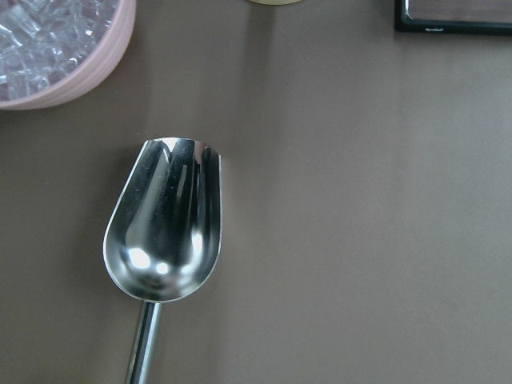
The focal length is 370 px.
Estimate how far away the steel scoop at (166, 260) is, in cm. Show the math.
Actual span ≈ 9.3 cm
Endpoints: (104, 260), (216, 260)
Span in the image = 216 − 104 = 112 px
Depth = focal length × actual span / span in the image = 370 × 9.3 / 112 = 30.7 cm
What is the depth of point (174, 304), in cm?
35.0
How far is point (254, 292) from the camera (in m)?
0.349
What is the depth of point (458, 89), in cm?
35.1
